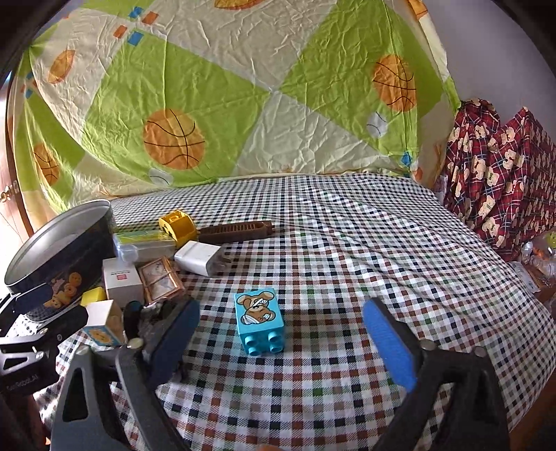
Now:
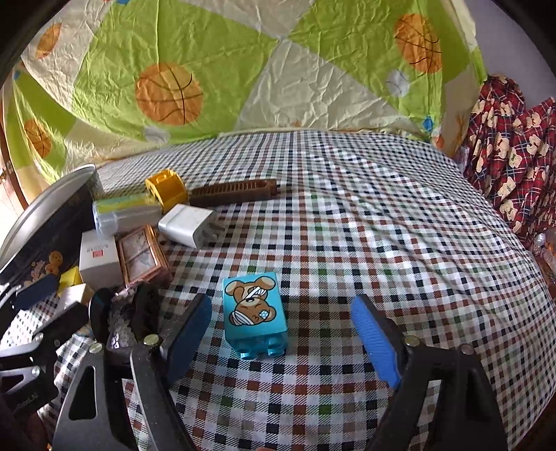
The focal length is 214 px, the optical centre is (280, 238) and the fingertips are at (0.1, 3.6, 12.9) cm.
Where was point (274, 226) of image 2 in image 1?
[271, 259]
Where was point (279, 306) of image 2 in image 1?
[277, 310]
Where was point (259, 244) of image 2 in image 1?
[259, 273]
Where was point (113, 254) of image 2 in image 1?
[136, 278]
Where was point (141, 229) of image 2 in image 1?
[158, 260]
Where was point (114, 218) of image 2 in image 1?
[134, 248]
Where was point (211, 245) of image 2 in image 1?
[220, 274]
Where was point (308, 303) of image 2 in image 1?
[299, 314]
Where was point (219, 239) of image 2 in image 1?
[226, 269]
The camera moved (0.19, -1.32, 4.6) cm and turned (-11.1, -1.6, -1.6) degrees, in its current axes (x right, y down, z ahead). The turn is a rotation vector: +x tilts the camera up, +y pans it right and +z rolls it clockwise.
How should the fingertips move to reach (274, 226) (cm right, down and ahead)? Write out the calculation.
Same point in image 1: (271, 259)
Lens distortion: small
With the camera's turn undone = (271, 259) rotated by (11.1, 1.6, 1.6) degrees = (277, 217)
Parallax in y = 217 - 226 = -9 px, too small to triangulate
Depth ≈ 20.0 cm
Right of the camera = (x - centre x) · depth / focal length = (274 - 280) · 20.0 / 214 = -0.6 cm
Down from the camera = (y - centre y) · depth / focal length = (226 - 238) · 20.0 / 214 = -1.1 cm
From the fingertips = (right, down, depth) - fingertips = (-0.6, -1.1, 20.0) - (0.1, 3.6, 12.9) = (-0.7, -4.7, 7.1) cm
Between the fingers? no
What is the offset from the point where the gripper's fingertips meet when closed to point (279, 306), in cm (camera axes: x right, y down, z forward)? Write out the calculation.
Same point in image 1: (277, 310)
Lens distortion: small
With the camera's turn undone = (277, 310) rotated by (11.1, 1.6, 1.6) degrees = (282, 266)
Parallax in y = 266 - 306 = -40 px
Pixels from centre = 266 - 238 = 28 px
Depth = (focal length · move down - pixels from centre · move ahead) / parallax = (214 · (-1.32) - 28 · 4.6) / (-40) = (-282.48 - 128.8) / (-40) = -411.28 / (-40) = 10.3 cm
Right of the camera = (x - centre x) · depth / focal length = (279 - 280) · 10.3 / 214 = 0.0 cm
Down from the camera = (y - centre y) · depth / focal length = (306 - 238) · 10.3 / 214 = 3.3 cm
From the fingertips = (right, down, depth) - fingertips = (0.0, 3.3, 10.3) - (0.1, 3.6, 12.9) = (-0.1, -0.3, -2.6) cm
Between the fingers? yes
